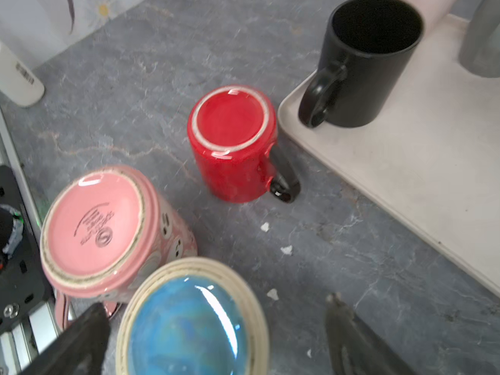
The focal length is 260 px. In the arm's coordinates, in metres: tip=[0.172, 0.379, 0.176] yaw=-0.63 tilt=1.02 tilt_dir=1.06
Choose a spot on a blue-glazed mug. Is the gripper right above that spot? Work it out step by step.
Blue-glazed mug: pixel (192, 337)
Going straight down, the gripper lands at: (230, 326)
Gap right in the picture ≈ -0.021 m
Gap up in the picture ≈ -0.004 m
Picture right, in the arm's axes = (cos(yaw), sin(yaw)) = (cos(-0.63), sin(-0.63)) = (0.808, -0.589)
Picture up, in the arm's axes = (-sin(yaw), cos(yaw)) = (0.589, 0.808)
Move = gap right * picture right + gap up * picture up = -0.021 * (0.808, -0.589) + (-0.004) * (0.589, 0.808) = (-0.019, 0.009) m
Target = tip + move = (0.172, 0.379) + (-0.019, 0.009) = (0.153, 0.388) m
Length of the move = sqrt((-0.019)^2 + 0.009^2) = 0.021 m
Lined up (within 0.02 m)? 0.021 >= 0.02, so no
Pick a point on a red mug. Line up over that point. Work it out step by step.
Red mug: pixel (243, 163)
Going straight down, the gripper lands at: (230, 326)
Gap right in the picture ≈ 0.010 m
Gap up in the picture ≈ 0.119 m
Picture right, in the arm's axes = (cos(yaw), sin(yaw)) = (cos(-0.63), sin(-0.63)) = (0.808, -0.589)
Picture up, in the arm's axes = (-sin(yaw), cos(yaw)) = (0.589, 0.808)
Move = gap right * picture right + gap up * picture up = 0.010 * (0.808, -0.589) + 0.119 * (0.589, 0.808) = (0.078, 0.090) m
Target = tip + move = (0.172, 0.379) + (0.078, 0.090) = (0.250, 0.469) m
Length of the move = sqrt(0.078^2 + 0.090^2) = 0.119 m
Lined up before the move (within 0.02 m)? 0.119 >= 0.02, so no
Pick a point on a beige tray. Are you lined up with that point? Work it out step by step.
Beige tray: pixel (462, 157)
Going straight down, the gripper lands at: (230, 326)
Gap right in the picture ≈ 0.231 m
Gap up in the picture ≈ 0.148 m
Picture right, in the arm's axes = (cos(yaw), sin(yaw)) = (cos(-0.63), sin(-0.63)) = (0.808, -0.589)
Picture up, in the arm's axes = (-sin(yaw), cos(yaw)) = (0.589, 0.808)
Move = gap right * picture right + gap up * picture up = 0.231 * (0.808, -0.589) + 0.148 * (0.589, 0.808) = (0.274, -0.016) m
Target = tip + move = (0.172, 0.379) + (0.274, -0.016) = (0.446, 0.363) m
Length of the move = sqrt(0.274^2 + (-0.016)^2) = 0.274 m
Lined up (within 0.02 m)? 0.274 >= 0.02, so no
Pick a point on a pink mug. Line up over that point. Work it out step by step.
Pink mug: pixel (113, 232)
Going straight down, the gripper lands at: (230, 326)
Gap right in the picture ≈ -0.079 m
Gap up in the picture ≈ 0.052 m
Picture right, in the arm's axes = (cos(yaw), sin(yaw)) = (cos(-0.63), sin(-0.63)) = (0.808, -0.589)
Picture up, in the arm's axes = (-sin(yaw), cos(yaw)) = (0.589, 0.808)
Move = gap right * picture right + gap up * picture up = -0.079 * (0.808, -0.589) + 0.052 * (0.589, 0.808) = (-0.033, 0.089) m
Target = tip + move = (0.172, 0.379) + (-0.033, 0.089) = (0.139, 0.468) m
Length of the move = sqrt((-0.033)^2 + 0.089^2) = 0.095 m
Lined up before the move (within 0.02 m)? 0.095 >= 0.02, so no
